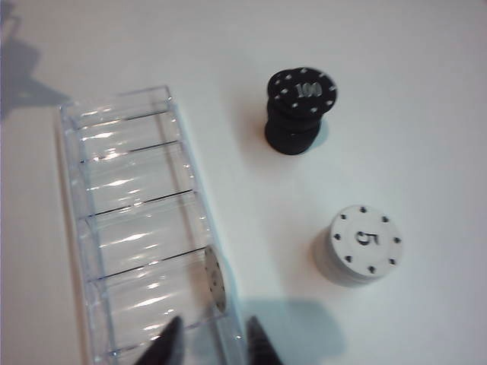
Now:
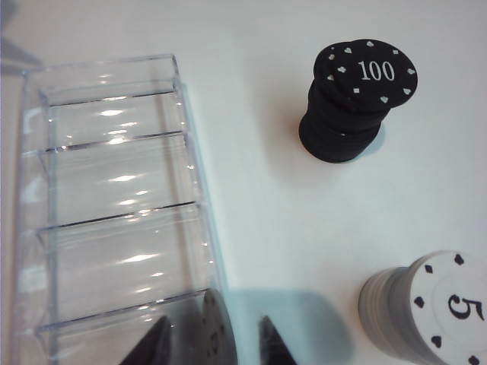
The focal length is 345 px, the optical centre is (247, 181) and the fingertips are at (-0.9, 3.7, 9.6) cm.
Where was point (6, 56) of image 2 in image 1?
[40, 94]
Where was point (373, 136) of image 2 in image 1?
[316, 133]
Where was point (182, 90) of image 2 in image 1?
[174, 109]
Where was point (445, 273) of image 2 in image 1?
[354, 218]
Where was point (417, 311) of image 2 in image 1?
[336, 242]
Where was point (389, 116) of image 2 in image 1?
[328, 115]
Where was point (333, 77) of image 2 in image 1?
[279, 96]
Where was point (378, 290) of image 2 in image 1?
[321, 237]
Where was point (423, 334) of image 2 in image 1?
[340, 255]
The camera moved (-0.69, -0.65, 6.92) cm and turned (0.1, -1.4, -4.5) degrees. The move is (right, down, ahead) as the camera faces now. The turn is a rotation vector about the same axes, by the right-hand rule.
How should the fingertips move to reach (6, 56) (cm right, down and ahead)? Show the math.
Same point in image 1: (40, 94)
Lens distortion: small
Corrected for the turn = (40, 94) rotated by (-0.1, 1.4, 4.5) degrees = (59, 80)
Disparity in x = 59 - 6 = 53 px
Pixels from centre = 59 - 247 = -188 px
Depth = (focal length * move right - pixels from centre * move ahead) / disparity = (345 * (-0.69) - (-188) * 6.92) / 53 = (-238.05 - (-1300.96)) / 53 = 1062.91 / 53 = 20.1 cm
Right of the camera = (x - centre x) * depth / focal length = (6 - 247) * 20.1 / 345 = -14.0 cm
Down from the camera = (y - centre y) * depth / focal length = (56 - 181) * 20.1 / 345 = -7.3 cm
From the fingertips = (right, down, depth) - fingertips = (-14.0, -7.3, 20.1) - (-0.9, 3.7, 9.6) = (-13.1, -11.0, 10.5) cm
Between the fingers? no
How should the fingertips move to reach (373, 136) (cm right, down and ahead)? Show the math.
Same point in image 1: (316, 133)
Lens distortion: small
Corrected for the turn = (316, 133) rotated by (-0.1, 1.4, 4.5) degrees = (328, 139)
Disparity in x = 328 - 373 = -45 px
Pixels from centre = 328 - 247 = 81 px
Depth = (focal length * move right - pixels from centre * move ahead) / disparity = (345 * (-0.69) - 81 * 6.92) / (-45) = (-238.05 - 560.52) / (-45) = -798.57 / (-45) = 17.7 cm
Right of the camera = (x - centre x) * depth / focal length = (373 - 247) * 17.7 / 345 = 6.5 cm
Down from the camera = (y - centre y) * depth / focal length = (136 - 181) * 17.7 / 345 = -2.3 cm
From the fingertips = (right, down, depth) - fingertips = (6.5, -2.3, 17.7) - (-0.9, 3.7, 9.6) = (7.4, -6.0, 8.1) cm
Between the fingers? no
